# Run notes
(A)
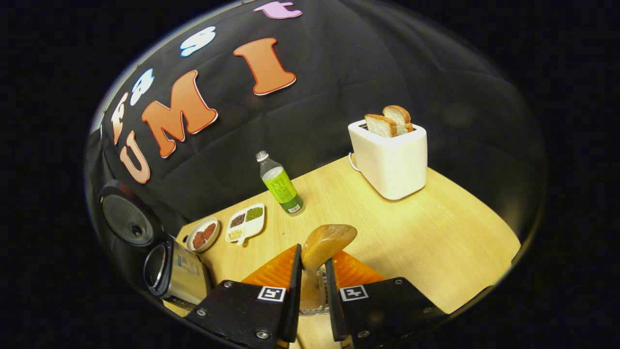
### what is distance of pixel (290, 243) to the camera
34cm

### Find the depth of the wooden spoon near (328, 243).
11cm

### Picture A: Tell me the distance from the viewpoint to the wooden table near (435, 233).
20cm

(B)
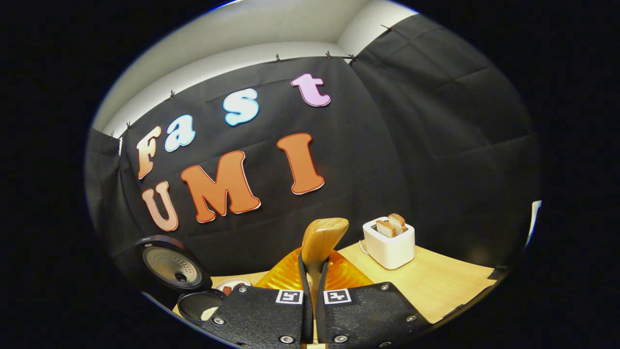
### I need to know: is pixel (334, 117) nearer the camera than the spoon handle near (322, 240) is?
no

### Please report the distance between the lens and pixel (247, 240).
63cm

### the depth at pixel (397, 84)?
61cm

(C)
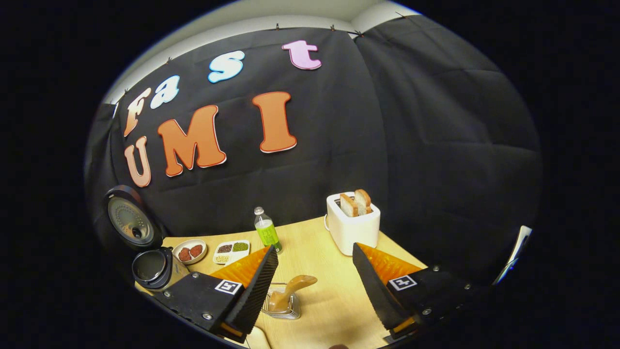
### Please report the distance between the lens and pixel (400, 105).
58cm

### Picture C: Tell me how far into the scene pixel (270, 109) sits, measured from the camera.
59cm

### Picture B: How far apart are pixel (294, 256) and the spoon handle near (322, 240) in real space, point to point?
4cm

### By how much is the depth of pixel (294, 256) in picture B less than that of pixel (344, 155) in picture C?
60cm

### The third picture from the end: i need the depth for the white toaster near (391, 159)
25cm

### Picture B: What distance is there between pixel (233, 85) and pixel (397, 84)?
92cm

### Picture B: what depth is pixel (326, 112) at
74cm

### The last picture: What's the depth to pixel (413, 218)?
64cm

